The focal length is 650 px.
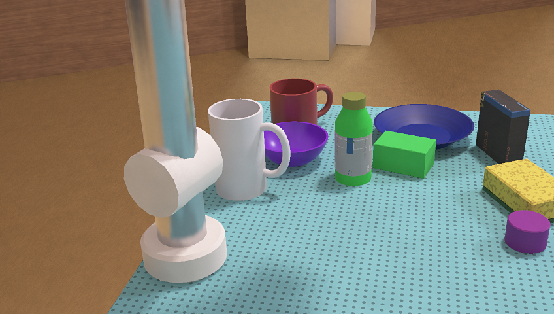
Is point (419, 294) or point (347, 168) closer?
point (419, 294)

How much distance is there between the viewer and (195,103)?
9.158ft

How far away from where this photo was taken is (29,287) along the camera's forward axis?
170.3 cm

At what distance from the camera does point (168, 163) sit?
630 mm

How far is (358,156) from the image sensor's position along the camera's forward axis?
839 millimetres

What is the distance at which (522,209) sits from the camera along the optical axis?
75.9 centimetres

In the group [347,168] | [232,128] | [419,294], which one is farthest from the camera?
[347,168]

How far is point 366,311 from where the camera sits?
640 millimetres

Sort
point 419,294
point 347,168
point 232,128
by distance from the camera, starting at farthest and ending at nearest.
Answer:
point 347,168 → point 232,128 → point 419,294

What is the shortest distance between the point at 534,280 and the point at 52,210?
5.518 feet

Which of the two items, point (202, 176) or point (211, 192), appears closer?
point (202, 176)

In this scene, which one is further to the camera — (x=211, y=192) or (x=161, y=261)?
(x=211, y=192)

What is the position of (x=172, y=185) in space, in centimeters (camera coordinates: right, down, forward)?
(-10.2, 2.8, 63.0)

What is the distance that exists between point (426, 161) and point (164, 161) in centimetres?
38.7

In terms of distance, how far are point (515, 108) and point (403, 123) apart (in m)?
0.197

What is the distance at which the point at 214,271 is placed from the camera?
699 millimetres

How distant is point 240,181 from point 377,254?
20.4cm

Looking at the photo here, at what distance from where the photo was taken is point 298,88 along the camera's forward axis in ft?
3.334

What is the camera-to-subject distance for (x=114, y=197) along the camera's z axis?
2100 millimetres

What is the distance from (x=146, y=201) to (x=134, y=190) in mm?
18

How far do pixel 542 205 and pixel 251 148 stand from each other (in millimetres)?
349

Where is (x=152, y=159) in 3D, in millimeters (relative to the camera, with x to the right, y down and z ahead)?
(-121, 2, 629)

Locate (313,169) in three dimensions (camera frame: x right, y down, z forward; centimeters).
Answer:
(5.1, 1.7, 90.5)
